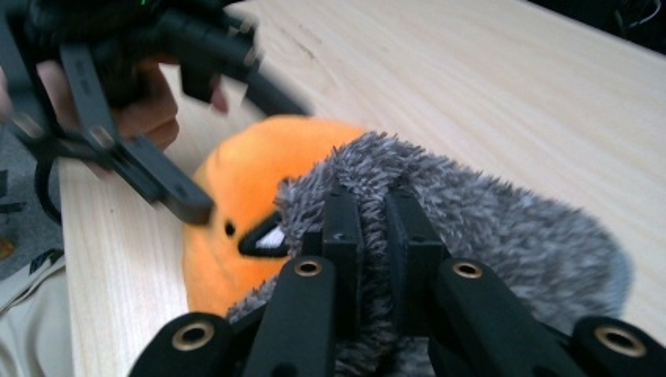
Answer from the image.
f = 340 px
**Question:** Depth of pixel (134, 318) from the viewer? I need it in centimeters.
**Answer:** 20

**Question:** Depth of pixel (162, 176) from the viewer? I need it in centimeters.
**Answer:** 12

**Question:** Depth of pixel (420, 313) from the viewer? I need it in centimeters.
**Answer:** 7

